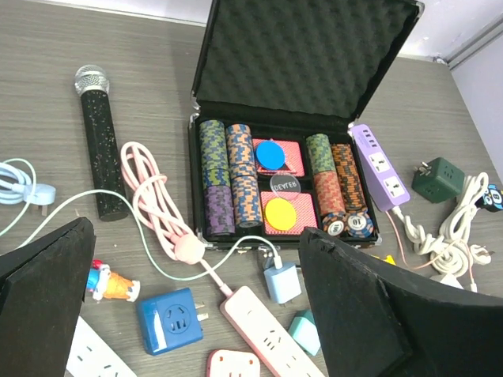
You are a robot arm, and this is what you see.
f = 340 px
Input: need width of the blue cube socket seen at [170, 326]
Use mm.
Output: 64 mm.
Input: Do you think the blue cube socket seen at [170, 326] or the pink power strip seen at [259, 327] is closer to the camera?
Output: The blue cube socket.
